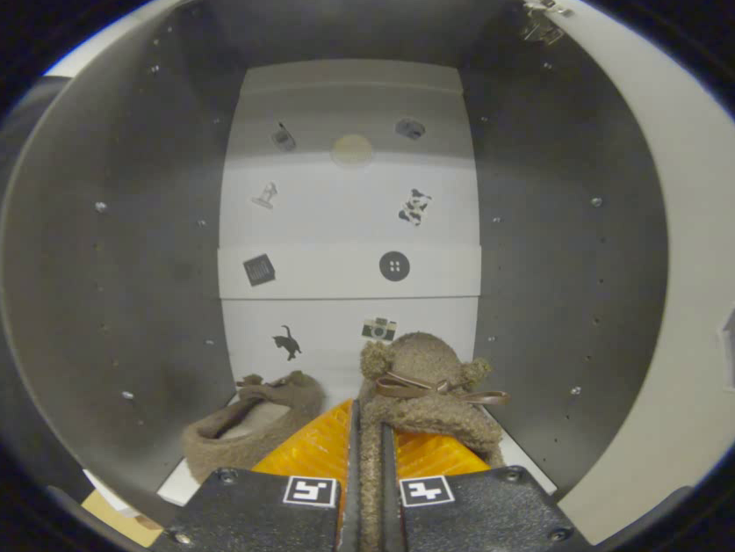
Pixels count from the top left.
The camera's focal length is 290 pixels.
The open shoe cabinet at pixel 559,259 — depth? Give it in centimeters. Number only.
20.2

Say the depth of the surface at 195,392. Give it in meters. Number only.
0.248

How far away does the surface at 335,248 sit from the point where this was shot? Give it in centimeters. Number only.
35.0

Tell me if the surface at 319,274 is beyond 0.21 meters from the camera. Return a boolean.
true

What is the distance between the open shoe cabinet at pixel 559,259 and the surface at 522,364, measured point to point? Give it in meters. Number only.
0.126

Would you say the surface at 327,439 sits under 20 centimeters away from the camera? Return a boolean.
true

